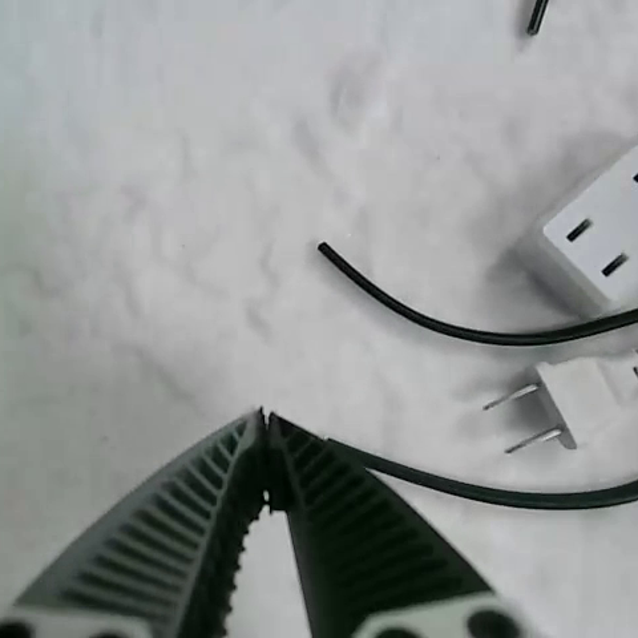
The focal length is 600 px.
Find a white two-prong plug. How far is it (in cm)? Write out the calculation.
Location: (584, 391)
Opposite edges: (566, 360), (612, 420)
Span in pixels = sqrt((612 - 566)^2 + (420 - 360)^2) = 76 px
Physical span ≈ 1.7 cm
Distance = focal length * physical span / span in pixels = 600 * 1.7 / 76 = 13.4 cm
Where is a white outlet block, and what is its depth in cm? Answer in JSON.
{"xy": [634, 218], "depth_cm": 13.6}
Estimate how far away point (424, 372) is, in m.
0.155
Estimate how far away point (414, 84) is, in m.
0.158
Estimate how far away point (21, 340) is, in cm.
17.3
